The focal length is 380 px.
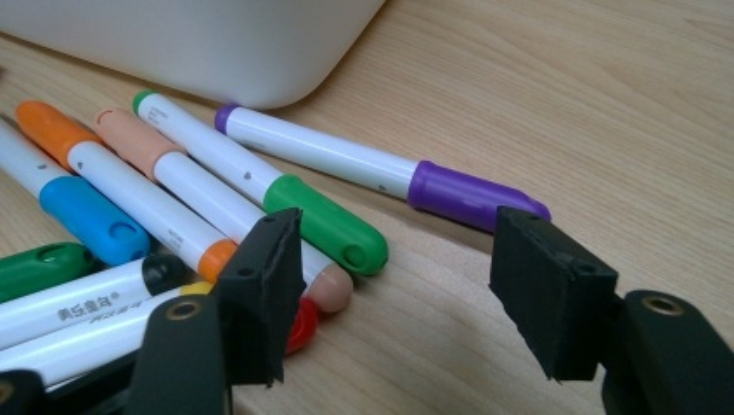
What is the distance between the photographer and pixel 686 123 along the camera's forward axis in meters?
0.155

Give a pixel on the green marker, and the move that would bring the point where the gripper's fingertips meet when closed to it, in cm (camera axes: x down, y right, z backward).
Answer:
(260, 182), offset (-1.8, -4.7, -2.2)

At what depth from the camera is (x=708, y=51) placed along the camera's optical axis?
17.6 cm

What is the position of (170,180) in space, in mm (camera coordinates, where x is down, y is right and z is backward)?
(-11, -73, -141)

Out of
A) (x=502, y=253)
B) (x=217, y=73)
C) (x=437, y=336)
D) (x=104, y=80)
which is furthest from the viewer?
(x=104, y=80)

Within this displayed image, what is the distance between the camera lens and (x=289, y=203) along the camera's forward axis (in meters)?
0.129

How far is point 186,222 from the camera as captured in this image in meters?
0.130

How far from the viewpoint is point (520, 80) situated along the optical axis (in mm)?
173

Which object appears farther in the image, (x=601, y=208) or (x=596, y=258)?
(x=601, y=208)

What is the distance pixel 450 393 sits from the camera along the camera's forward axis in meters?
0.109

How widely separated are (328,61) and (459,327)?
0.117 metres

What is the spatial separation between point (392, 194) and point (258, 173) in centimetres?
4.9

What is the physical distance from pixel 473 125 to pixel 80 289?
0.154 metres

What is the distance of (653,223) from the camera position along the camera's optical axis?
0.434 ft

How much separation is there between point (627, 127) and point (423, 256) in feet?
0.346

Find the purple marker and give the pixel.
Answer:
(381, 177)

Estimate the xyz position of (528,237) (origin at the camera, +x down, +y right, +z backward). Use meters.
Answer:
(0.006, 0.035, -0.079)

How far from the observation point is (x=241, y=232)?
12.7 cm

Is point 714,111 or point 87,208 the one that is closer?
point 87,208
